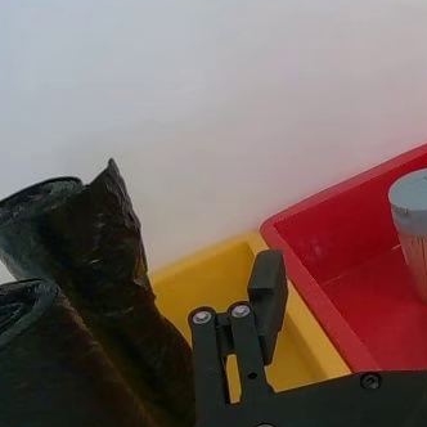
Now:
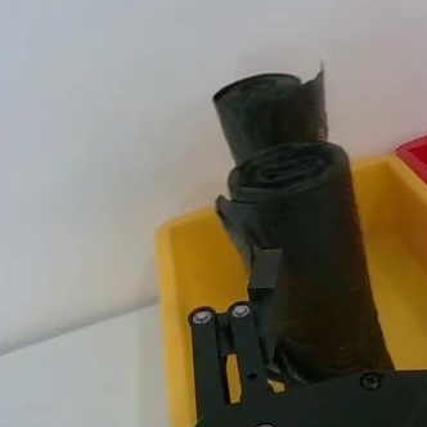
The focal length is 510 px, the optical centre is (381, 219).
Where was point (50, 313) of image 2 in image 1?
out of view
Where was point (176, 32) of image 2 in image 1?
out of view
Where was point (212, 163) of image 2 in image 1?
hidden
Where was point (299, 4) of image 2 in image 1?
[111, 87]
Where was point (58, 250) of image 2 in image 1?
out of view
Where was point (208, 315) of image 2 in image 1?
on the gripper
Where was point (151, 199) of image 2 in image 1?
out of view
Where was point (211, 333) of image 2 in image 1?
on the gripper
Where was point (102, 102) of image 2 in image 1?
out of view
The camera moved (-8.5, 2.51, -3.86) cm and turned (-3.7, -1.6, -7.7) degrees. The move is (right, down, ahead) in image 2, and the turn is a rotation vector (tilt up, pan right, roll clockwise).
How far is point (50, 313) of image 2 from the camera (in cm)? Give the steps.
In image 1: out of view, so can't triangulate
Depth by eye: about 37.7 cm
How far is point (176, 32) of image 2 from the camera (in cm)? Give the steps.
In image 1: out of view, so can't triangulate
Depth by eye: about 31.9 cm
